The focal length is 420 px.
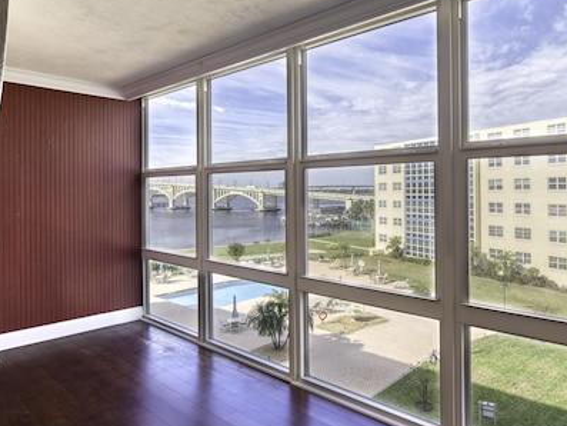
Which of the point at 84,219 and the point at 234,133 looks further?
the point at 84,219

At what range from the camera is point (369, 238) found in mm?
2883

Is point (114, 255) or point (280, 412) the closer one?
point (280, 412)

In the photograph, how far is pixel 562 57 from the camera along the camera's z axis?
77.6 inches

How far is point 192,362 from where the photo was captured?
3.82 m

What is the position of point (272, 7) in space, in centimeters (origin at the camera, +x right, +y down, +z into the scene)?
(-7, -138, 279)

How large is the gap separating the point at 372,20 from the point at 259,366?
2.80 metres

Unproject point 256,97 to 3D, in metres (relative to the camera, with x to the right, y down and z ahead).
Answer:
(-0.23, -1.02, 3.71)

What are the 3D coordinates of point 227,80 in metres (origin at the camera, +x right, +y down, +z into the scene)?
(-0.51, -1.25, 3.98)

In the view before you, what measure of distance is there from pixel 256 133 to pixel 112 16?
1384 millimetres

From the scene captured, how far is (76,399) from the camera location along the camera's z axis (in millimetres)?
3211

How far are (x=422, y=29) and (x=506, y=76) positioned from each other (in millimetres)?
642

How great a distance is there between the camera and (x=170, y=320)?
15.8 feet

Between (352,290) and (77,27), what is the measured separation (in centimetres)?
273

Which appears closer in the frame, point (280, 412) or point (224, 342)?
point (280, 412)

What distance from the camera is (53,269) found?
452cm

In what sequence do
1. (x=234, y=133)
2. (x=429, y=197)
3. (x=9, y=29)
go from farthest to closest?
(x=234, y=133), (x=9, y=29), (x=429, y=197)

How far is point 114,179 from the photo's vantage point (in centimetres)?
494

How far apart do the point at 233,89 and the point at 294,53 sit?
0.89 metres

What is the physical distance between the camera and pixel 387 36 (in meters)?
2.71

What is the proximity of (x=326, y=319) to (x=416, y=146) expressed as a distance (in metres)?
1.45

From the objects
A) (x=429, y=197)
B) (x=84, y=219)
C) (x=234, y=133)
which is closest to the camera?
(x=429, y=197)

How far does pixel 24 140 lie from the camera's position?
4.30 m
